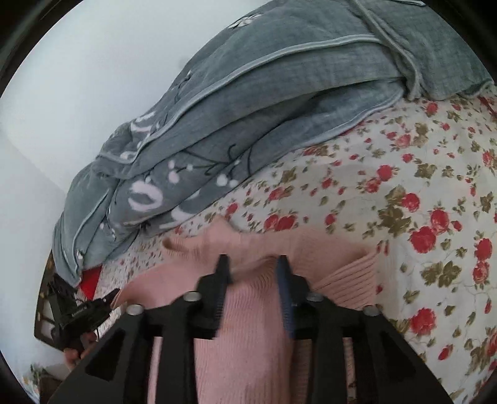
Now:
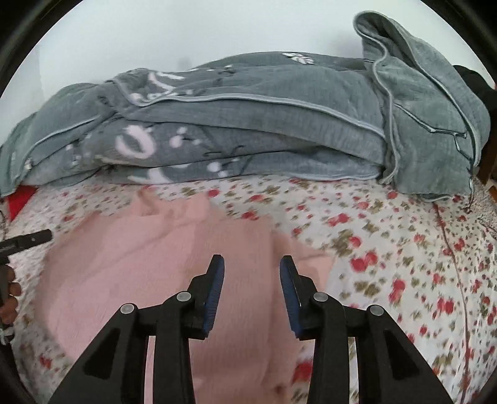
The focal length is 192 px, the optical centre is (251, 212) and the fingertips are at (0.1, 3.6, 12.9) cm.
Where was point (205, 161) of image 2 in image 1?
[212, 178]
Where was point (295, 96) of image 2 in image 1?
[246, 60]
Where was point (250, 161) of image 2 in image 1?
[251, 156]
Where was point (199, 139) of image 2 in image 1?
[190, 163]
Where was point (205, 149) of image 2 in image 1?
[202, 169]
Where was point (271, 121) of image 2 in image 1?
[239, 103]
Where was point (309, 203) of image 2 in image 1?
[335, 172]
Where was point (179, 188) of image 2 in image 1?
[202, 217]
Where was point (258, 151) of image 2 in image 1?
[254, 140]
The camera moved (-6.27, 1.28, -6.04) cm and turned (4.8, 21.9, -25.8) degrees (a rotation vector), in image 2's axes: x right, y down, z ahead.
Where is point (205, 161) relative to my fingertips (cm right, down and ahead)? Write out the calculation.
In image 1: (212, 178)
Lens distortion: small
Corrected for the turn = (212, 178) rotated by (-4.8, -21.9, 25.8) degrees = (148, 157)
Disparity in x = 148 - 205 = -57 px
Pixels from centre = 148 - 251 = -103 px
Depth = (focal length * move right - pixels from centre * move ahead) / disparity = (192 * (-6.27) - (-103) * (-6.04)) / (-57) = (-1203.84 - 622.12) / (-57) = -1825.96 / (-57) = 32.0 cm
Right of the camera ~ -8.0 cm
Down from the camera ~ -8.8 cm
Offset = (right, down, depth) - fingertips = (-8.0, -8.8, 32.0) - (0.1, 3.6, 12.9) = (-8.1, -12.4, 19.1) cm
Between the fingers? no
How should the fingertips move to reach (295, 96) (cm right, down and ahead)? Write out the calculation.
In image 1: (246, 60)
Lens distortion: too large to triangulate
Depth ~ 23.9 cm
Right of the camera ~ 6.4 cm
Down from the camera ~ -16.9 cm
Offset = (right, down, depth) - fingertips = (6.4, -16.9, 23.9) - (0.1, 3.6, 12.9) = (6.3, -20.5, 11.0) cm
Between the fingers? no
